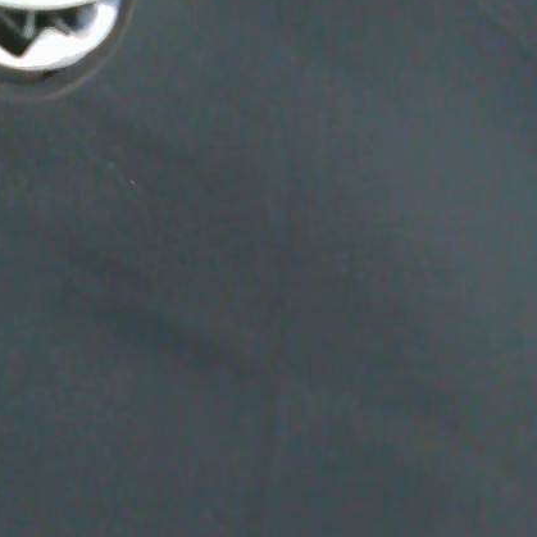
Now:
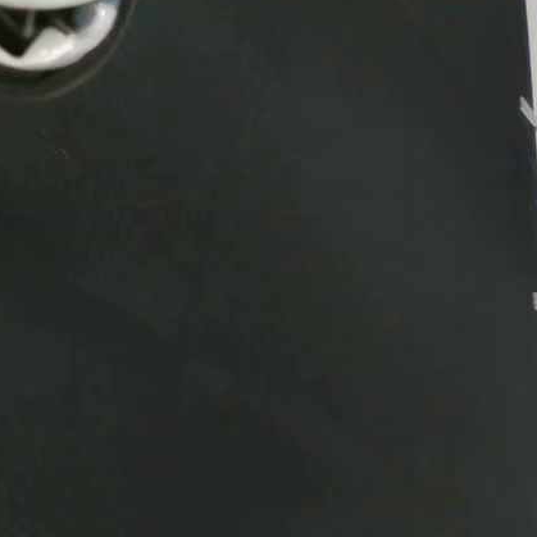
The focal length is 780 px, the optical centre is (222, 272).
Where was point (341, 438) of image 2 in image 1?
[457, 454]
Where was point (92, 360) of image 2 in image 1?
[179, 389]
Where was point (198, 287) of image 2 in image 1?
[282, 306]
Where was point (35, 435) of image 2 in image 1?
[126, 468]
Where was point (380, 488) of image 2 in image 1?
[507, 505]
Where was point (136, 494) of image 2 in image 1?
[238, 524]
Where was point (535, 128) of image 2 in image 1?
out of view
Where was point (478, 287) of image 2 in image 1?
out of view
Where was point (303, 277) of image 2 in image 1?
[395, 287]
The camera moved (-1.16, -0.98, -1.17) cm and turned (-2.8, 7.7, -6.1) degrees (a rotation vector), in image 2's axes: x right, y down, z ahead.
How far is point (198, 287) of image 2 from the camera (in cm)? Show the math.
Match in image 1: (282, 306)
Lens distortion: small
With the camera's turn undone = (282, 306) rotated by (2.8, -7.7, 6.1) degrees = (175, 268)
Parallax in x = 175 - 198 = -23 px
Pixels from centre = 175 - 222 = -47 px
Depth = (focal length * move right - pixels from centre * move ahead) / parallax = (780 * (-1.16) - (-47) * (-1.17)) / (-23) = (-904.8 - 54.99) / (-23) = -959.79 / (-23) = 41.7 cm
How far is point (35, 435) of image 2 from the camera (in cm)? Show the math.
Match in image 1: (126, 468)
Lens distortion: small
With the camera's turn undone = (126, 468) rotated by (2.8, -7.7, 6.1) degrees = (0, 416)
Parallax in x = 0 - 35 = -35 px
Pixels from centre = 0 - 222 = -222 px
Depth = (focal length * move right - pixels from centre * move ahead) / parallax = (780 * (-1.16) - (-222) * (-1.17)) / (-35) = (-904.8 - 259.74) / (-35) = -1164.54 / (-35) = 33.3 cm
